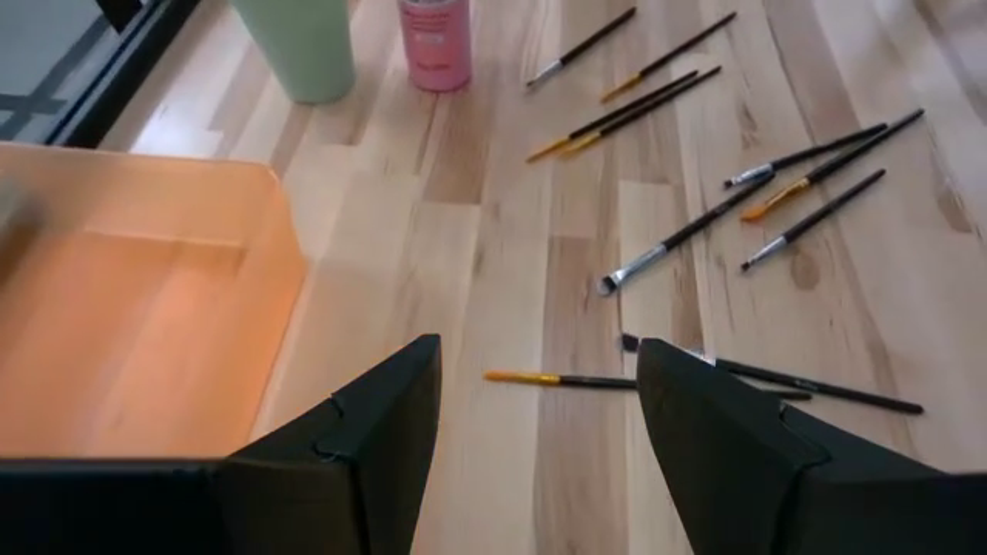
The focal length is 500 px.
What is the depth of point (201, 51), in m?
0.404
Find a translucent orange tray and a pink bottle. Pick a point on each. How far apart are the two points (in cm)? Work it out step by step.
Translucent orange tray: pixel (151, 279), depth ≈ 29.2 cm
Pink bottle: pixel (437, 68), depth ≈ 35.9 cm
Offset across the image ≈ 22.1 cm
Depth offset = 35.9 - 29.2 = 6.7 cm
Total distance = √(offset across the image² + depth offset²) = √(22.1² + 6.7²) = 23.1 cm
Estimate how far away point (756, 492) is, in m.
0.066
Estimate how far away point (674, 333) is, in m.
0.275
